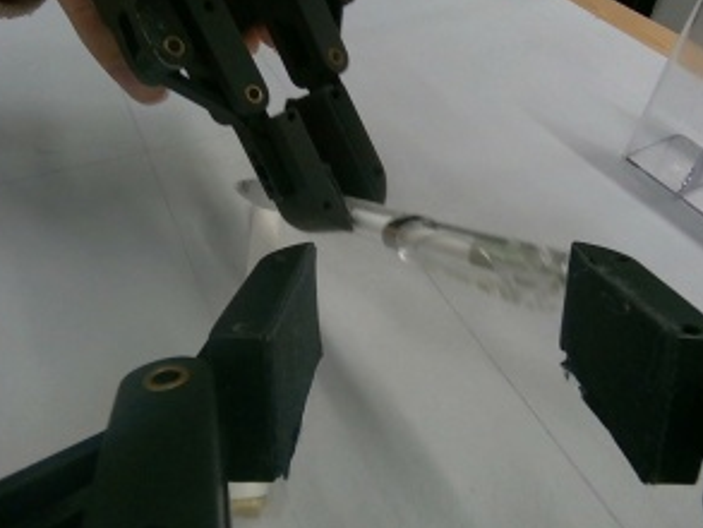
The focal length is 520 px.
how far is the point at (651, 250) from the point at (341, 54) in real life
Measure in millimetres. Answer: 187 millimeters
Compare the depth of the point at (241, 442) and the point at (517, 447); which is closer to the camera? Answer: the point at (241, 442)
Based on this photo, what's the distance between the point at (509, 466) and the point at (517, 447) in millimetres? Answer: 8 millimeters
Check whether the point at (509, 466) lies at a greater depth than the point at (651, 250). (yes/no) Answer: no
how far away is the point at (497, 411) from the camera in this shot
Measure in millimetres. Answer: 191 millimeters
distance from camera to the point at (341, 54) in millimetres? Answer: 159 millimeters
